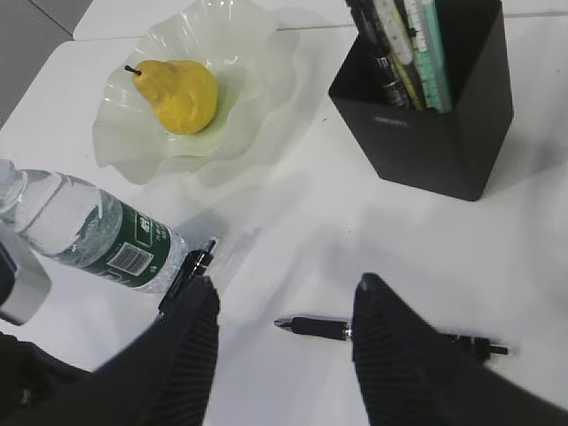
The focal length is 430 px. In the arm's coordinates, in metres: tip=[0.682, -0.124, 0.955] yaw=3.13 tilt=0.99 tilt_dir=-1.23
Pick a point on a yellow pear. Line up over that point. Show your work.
Yellow pear: pixel (180, 89)
Going straight down, the gripper lands at: (413, 358)
Offset right in the image ≈ -0.173 m
Offset up in the image ≈ 0.247 m
Image right, in the arm's axes = (cos(yaw), sin(yaw)) = (cos(3.13), sin(3.13)) = (-1.000, 0.012)
Image up, in the arm's axes = (-sin(yaw), cos(yaw)) = (-0.012, -1.000)
Move = offset right · image right + offset up · image up = -0.173 · (-1.000, 0.012) + 0.247 · (-0.012, -1.000) = (0.170, -0.249) m
Goal = tip + move = (0.682, -0.124) + (0.170, -0.249) = (0.852, -0.373) m
Length of the move = √(0.170² + (-0.249)²) = 0.301 m
Lined up to begin with (within 0.02 m)? 0.301 ≥ 0.02, so no
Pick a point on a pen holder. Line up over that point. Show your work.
Pen holder: pixel (432, 151)
Going straight down, the gripper lands at: (413, 358)
Offset right in the image ≈ 0.038 m
Offset up in the image ≈ 0.101 m
Image right, in the arm's axes = (cos(yaw), sin(yaw)) = (cos(3.13), sin(3.13)) = (-1.000, 0.012)
Image up, in the arm's axes = (-sin(yaw), cos(yaw)) = (-0.012, -1.000)
Move = offset right · image right + offset up · image up = 0.038 · (-1.000, 0.012) + 0.101 · (-0.012, -1.000) = (-0.039, -0.101) m
Goal = tip + move = (0.682, -0.124) + (-0.039, -0.101) = (0.643, -0.225) m
Length of the move = √((-0.039)² + (-0.101)²) = 0.108 m
Lined up to begin with (within 0.02 m)? 0.108 ≥ 0.02, so no
